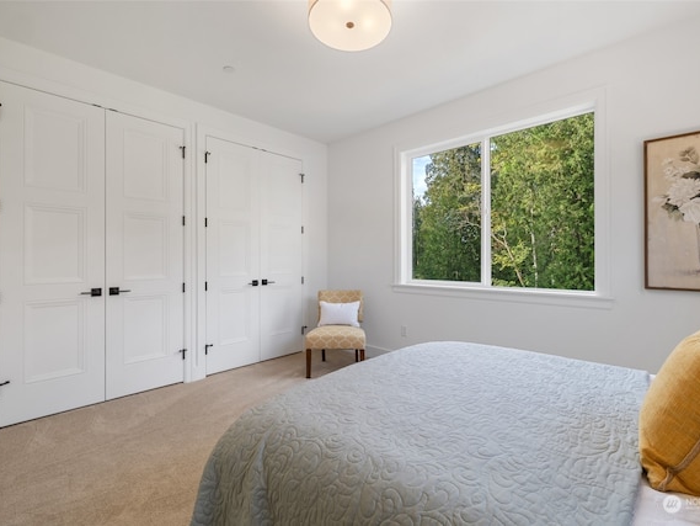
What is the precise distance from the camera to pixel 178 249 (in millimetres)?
3137

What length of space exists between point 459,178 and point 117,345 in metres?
3.45

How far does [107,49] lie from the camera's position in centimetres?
244

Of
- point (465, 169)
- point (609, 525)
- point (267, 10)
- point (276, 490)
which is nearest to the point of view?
point (609, 525)

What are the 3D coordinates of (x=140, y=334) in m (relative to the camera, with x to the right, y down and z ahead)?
(-1.81, 0.62, 2.93)

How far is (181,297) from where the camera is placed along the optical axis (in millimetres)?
3160

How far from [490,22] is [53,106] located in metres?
3.13

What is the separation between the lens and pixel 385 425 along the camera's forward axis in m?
0.99

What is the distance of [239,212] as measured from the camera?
356cm

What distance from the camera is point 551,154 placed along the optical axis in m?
2.74

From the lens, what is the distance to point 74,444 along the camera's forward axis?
213cm

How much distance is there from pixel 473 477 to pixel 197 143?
3454mm

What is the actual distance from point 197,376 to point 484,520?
3163 mm

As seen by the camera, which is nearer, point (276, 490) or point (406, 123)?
point (276, 490)

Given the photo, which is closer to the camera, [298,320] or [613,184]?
[613,184]

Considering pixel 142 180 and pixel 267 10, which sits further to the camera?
pixel 142 180

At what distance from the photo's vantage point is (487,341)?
2914mm

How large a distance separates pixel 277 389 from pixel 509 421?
2.33m

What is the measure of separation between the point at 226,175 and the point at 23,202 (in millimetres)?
1543

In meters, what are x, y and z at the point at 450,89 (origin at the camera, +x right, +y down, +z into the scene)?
(0.90, -1.54, 2.90)

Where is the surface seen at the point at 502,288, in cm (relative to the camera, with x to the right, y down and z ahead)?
(135, 23, 287)

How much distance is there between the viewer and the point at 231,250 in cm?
351

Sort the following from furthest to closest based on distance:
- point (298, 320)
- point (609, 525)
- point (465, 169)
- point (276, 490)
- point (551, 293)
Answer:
point (298, 320)
point (465, 169)
point (551, 293)
point (276, 490)
point (609, 525)
